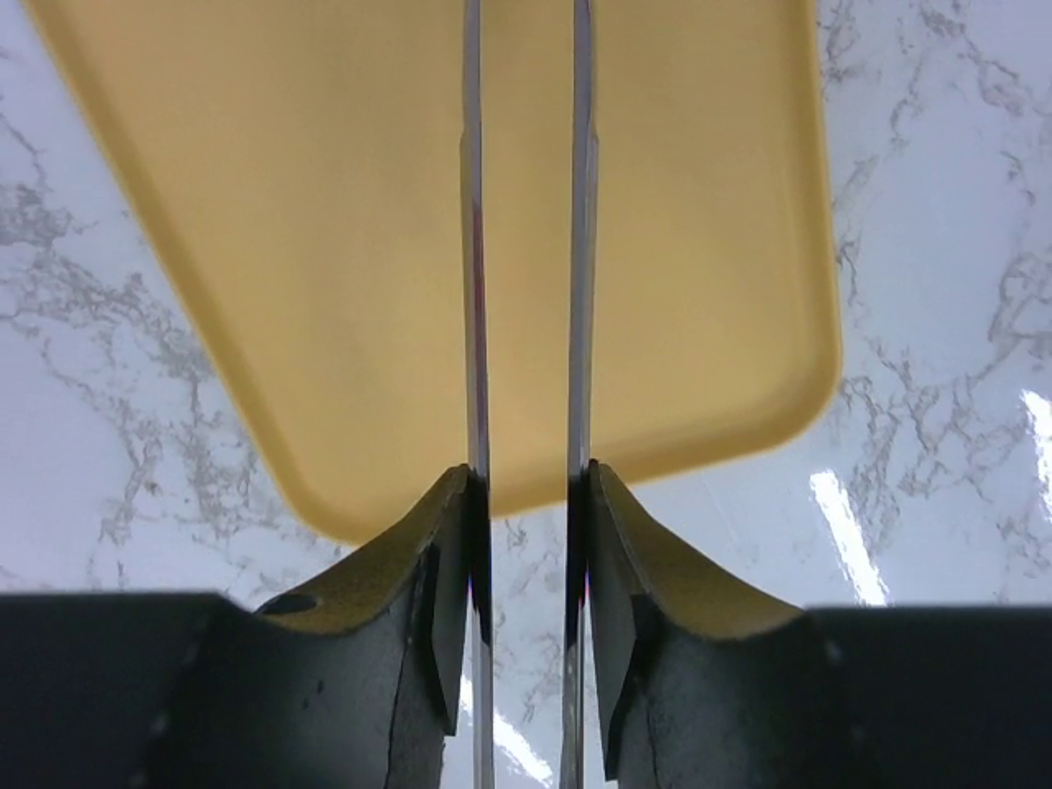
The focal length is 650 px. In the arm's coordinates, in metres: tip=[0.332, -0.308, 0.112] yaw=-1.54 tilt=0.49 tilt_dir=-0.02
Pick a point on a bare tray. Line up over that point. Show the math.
Bare tray: at (298, 247)
Going straight down, the gripper lands at: (524, 346)
Error right in the image ≈ -0.078 m
Error up in the image ≈ 0.038 m
Image right, in the arm's axes = (cos(yaw), sin(yaw)) = (cos(-1.54), sin(-1.54)) = (0.031, -1.000)
Image up, in the arm's axes = (-sin(yaw), cos(yaw)) = (1.000, 0.031)
Move = error right * image right + error up * image up = -0.078 * (0.031, -1.000) + 0.038 * (1.000, 0.031) = (0.036, 0.079) m
Goal = tip + move = (0.332, -0.308) + (0.036, 0.079) = (0.368, -0.229) m
Length of the move = sqrt(0.036^2 + 0.079^2) = 0.087 m
Already lined up (within 0.02 m)? 0.087 >= 0.02, so no
